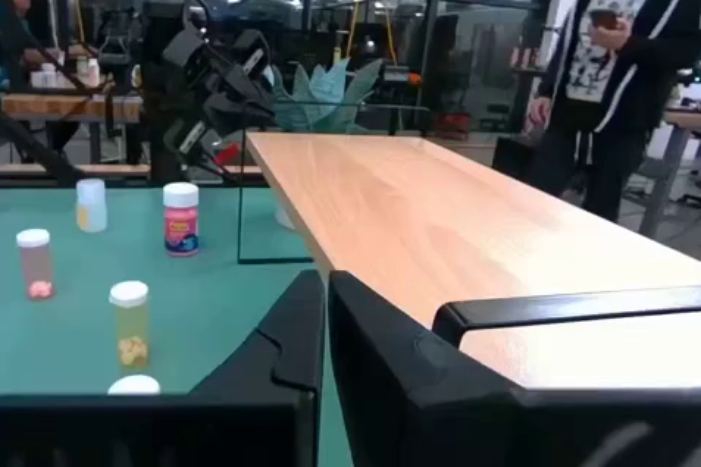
In the approach direction, what's the distance between the fingertips and the pink bottle seen at (x=180, y=193)? (in centimetres) Answer in JSON.
Answer: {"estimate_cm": 39.6}
Work out how far left or right the pink bottle seen at (x=180, y=193) is from the claw. (in centimetres) Answer in JSON. Count right as positive.
Answer: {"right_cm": -13.1}
